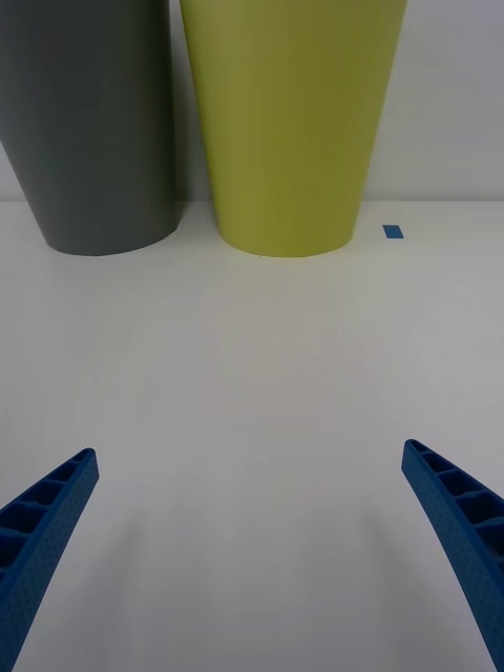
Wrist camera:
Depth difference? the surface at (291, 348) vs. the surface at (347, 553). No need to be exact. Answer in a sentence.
The surface at (291, 348) is farther by 0.12 meters.
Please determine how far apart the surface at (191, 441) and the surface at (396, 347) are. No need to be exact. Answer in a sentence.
It comes to 0.16 meters.
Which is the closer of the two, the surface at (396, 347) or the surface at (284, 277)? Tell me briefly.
Closer: the surface at (396, 347)
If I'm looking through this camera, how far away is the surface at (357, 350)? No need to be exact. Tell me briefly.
0.30 meters from the camera.
